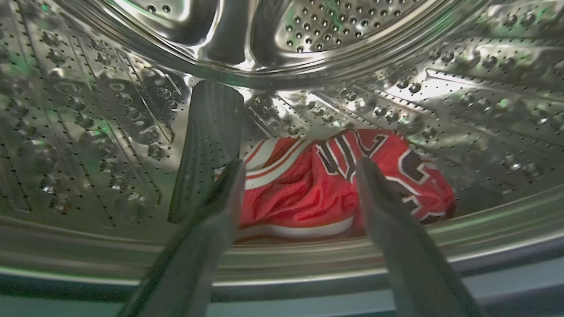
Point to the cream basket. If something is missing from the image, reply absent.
absent
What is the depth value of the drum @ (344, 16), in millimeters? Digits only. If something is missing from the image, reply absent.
344
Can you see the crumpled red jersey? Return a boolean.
True
